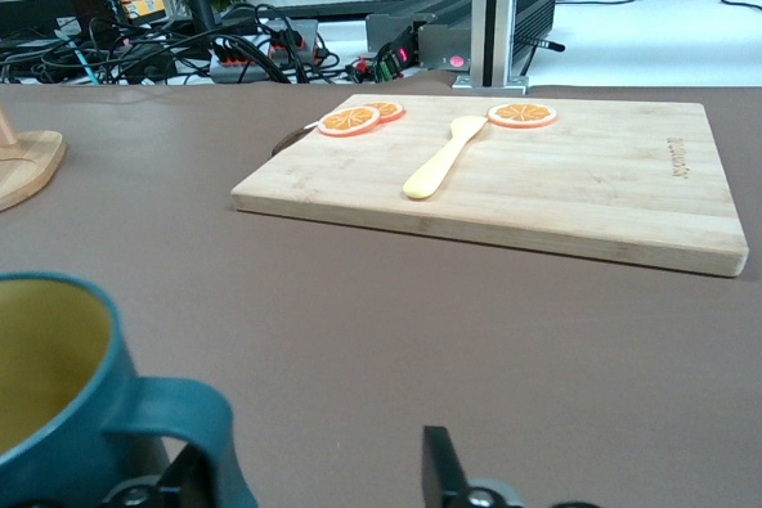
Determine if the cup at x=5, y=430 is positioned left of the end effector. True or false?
True.
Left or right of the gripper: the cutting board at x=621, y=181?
Right.
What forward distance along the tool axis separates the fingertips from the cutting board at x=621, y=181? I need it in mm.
175 mm.
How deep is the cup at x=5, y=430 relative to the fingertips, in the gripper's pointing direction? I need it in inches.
0.3 in.
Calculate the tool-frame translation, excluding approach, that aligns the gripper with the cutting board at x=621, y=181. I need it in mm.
Right: 187 mm and up: 111 mm.
